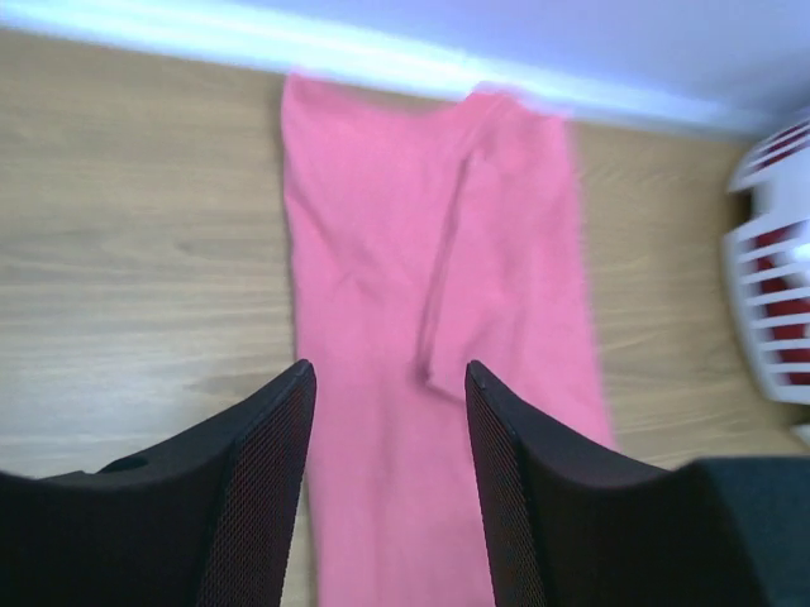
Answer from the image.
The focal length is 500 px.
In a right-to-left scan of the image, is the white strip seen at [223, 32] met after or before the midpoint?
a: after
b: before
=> a
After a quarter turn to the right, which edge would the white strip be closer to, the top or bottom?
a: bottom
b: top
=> b
